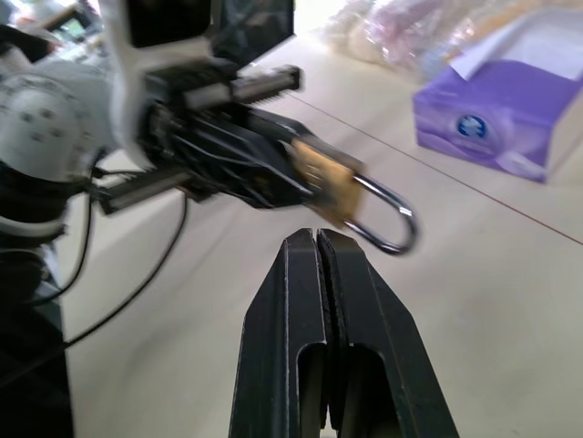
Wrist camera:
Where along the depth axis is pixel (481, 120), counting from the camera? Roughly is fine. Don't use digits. twenty-nine centimetres
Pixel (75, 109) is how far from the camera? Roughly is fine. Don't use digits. twenty-two centimetres
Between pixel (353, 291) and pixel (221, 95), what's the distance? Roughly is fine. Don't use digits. eleven centimetres
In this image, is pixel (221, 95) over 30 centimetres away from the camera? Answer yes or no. no
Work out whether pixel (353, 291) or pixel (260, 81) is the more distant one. pixel (260, 81)
